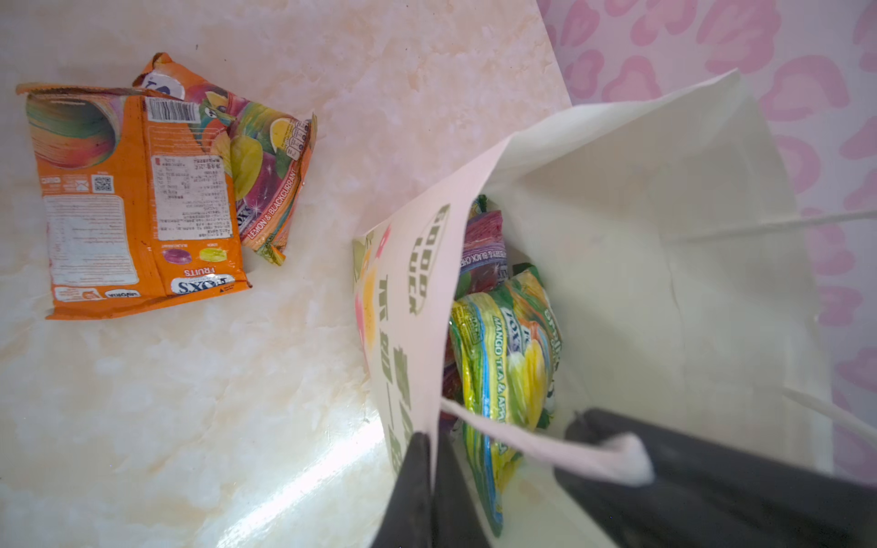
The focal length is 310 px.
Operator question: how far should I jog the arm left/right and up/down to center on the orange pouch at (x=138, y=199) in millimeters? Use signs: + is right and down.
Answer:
(-209, -33)
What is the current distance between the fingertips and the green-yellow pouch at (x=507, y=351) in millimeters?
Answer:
112
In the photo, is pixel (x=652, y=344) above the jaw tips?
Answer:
yes
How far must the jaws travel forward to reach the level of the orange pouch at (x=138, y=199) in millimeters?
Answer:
165
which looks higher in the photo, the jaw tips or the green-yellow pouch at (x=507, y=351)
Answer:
the green-yellow pouch at (x=507, y=351)
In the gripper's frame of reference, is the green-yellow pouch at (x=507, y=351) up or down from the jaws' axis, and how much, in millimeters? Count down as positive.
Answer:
40
